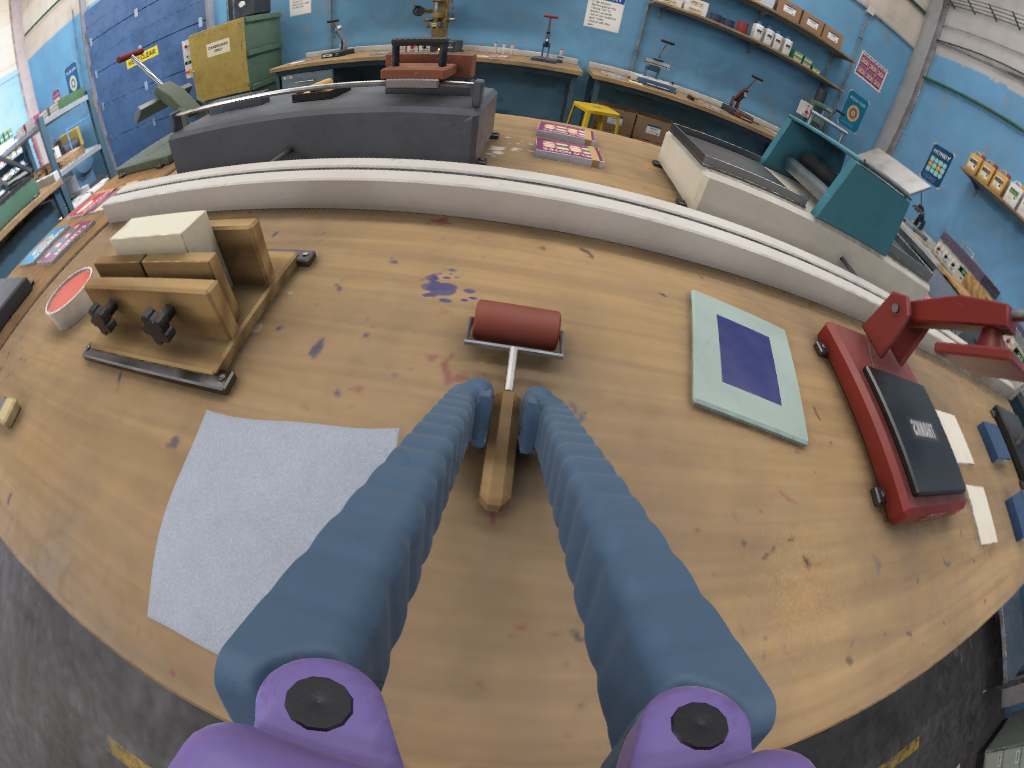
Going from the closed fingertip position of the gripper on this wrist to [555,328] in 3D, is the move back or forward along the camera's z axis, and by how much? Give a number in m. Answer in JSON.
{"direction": "forward", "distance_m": 0.053}

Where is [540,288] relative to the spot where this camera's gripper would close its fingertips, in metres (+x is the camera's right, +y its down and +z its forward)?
(0.038, -0.135, 0.145)

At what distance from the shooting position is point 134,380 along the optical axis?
29.4 cm

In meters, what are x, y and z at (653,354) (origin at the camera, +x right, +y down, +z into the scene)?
(0.153, -0.032, 0.404)

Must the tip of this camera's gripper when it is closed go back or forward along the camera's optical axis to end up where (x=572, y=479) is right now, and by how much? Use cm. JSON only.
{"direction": "back", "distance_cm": 15.2}

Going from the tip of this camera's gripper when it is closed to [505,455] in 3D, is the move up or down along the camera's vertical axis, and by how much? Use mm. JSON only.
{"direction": "down", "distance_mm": 28}

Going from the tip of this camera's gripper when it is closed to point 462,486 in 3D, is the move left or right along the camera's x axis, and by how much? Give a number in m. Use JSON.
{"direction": "left", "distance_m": 0.033}

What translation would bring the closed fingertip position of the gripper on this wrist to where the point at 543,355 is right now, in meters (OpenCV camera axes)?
(0.033, -0.049, 0.046)

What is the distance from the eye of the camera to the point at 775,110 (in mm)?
2519

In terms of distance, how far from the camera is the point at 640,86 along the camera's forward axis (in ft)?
7.248

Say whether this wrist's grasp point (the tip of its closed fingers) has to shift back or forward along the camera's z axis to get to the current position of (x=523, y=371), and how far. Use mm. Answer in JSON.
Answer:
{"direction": "forward", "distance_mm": 65}

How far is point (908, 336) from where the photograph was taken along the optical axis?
1.277 ft

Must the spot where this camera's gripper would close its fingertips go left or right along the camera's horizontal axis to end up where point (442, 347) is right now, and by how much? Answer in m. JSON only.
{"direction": "left", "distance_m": 0.062}

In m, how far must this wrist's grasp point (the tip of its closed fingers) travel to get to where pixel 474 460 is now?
0.045

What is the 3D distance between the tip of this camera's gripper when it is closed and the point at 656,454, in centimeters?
14.1

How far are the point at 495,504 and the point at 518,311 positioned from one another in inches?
7.04

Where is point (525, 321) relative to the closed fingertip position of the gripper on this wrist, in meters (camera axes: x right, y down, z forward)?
(0.017, -0.081, 0.052)

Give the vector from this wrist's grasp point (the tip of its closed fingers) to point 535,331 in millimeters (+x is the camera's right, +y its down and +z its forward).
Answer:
(26, -71, 53)
